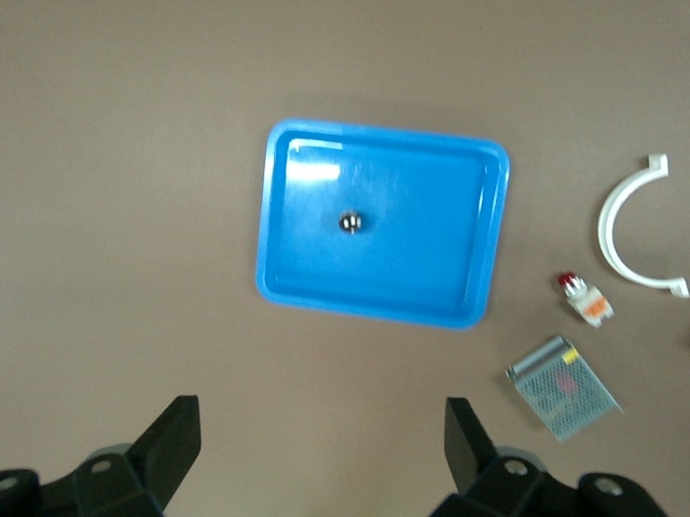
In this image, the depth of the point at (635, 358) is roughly 61.4 cm.
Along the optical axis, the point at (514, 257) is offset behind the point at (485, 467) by 49.3 cm.
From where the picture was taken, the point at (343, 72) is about 58.3 cm away.
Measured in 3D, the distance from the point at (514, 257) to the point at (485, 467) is 53.8 cm.
